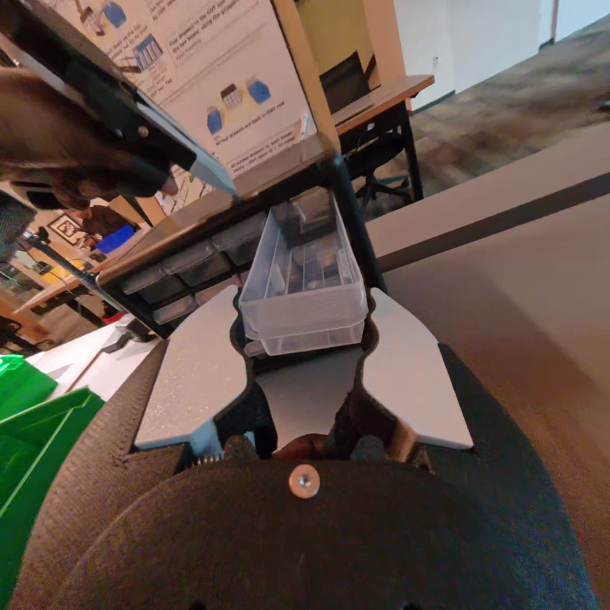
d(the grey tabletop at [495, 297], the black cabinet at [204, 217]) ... 0.320 m.
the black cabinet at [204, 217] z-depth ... 0.228 m.
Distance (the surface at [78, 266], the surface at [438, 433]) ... 3.001 m.
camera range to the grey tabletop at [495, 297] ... 0.292 m.
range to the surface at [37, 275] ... 4.937 m.
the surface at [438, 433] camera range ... 0.063 m.
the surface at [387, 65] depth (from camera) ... 4.079 m.
